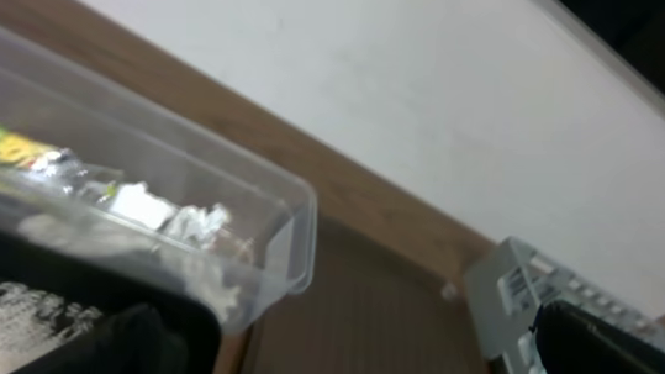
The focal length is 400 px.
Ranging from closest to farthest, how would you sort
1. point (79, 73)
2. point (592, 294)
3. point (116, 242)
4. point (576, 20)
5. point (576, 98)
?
point (116, 242) → point (79, 73) → point (576, 20) → point (576, 98) → point (592, 294)

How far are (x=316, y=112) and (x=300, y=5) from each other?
0.164m

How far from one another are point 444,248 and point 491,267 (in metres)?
0.092

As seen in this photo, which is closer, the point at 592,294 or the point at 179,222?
the point at 179,222

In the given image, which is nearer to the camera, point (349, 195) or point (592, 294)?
point (349, 195)

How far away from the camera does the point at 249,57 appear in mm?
601

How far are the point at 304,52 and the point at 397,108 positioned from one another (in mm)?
170

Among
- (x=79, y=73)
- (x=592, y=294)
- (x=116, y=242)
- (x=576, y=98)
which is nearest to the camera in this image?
(x=116, y=242)

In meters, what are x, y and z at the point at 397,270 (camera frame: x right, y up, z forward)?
(0.091, -0.116, 0.552)

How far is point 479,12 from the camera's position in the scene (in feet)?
1.810

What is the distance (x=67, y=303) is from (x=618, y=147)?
2.601 ft

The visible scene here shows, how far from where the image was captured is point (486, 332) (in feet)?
1.774

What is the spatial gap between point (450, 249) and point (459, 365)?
0.226 meters

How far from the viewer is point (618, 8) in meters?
0.564

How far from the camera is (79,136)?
36.0 cm

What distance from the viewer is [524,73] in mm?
598

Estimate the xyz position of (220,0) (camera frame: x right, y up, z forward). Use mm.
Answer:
(-155, 259, 557)

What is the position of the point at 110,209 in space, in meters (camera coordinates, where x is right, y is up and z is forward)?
(-0.185, -0.019, 0.340)

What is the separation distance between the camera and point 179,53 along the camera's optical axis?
602mm

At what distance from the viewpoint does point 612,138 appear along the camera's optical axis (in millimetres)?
656

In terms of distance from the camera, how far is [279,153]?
585 mm

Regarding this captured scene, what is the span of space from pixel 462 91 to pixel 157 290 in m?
0.512
